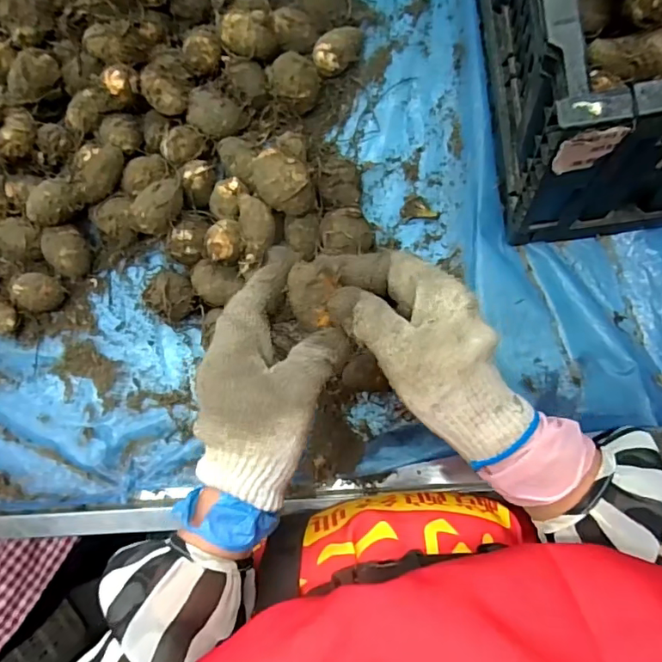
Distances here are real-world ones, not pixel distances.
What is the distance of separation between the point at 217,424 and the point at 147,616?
11.1 centimetres

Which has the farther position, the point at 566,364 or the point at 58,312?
the point at 58,312

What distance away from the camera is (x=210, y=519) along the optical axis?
0.28 m

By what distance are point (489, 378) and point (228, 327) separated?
15.6 cm

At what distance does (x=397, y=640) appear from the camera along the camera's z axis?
0.20 metres

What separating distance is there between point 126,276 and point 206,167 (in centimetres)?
13.1

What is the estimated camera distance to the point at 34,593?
0.52 metres

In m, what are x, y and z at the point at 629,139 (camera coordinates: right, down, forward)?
(0.151, -0.097, 0.259)

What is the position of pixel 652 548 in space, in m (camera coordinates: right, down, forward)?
(0.171, 0.115, 0.272)

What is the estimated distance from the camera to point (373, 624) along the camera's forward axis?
0.21 metres

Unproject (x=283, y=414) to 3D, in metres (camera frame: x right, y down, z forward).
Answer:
(-0.028, 0.049, 0.299)

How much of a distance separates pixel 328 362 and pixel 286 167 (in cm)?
18.2

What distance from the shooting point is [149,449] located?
0.47 m

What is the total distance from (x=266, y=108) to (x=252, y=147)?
0.138ft

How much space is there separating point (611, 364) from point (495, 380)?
0.18 m

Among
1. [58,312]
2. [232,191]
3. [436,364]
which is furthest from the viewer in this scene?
[58,312]

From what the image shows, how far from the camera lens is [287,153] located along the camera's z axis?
0.42 metres

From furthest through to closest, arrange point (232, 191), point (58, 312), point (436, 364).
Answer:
point (58, 312) → point (232, 191) → point (436, 364)

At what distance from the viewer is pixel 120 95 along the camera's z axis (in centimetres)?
44.5

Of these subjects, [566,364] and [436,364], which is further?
[566,364]

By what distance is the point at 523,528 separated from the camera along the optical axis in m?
0.34

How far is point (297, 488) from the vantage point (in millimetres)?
443
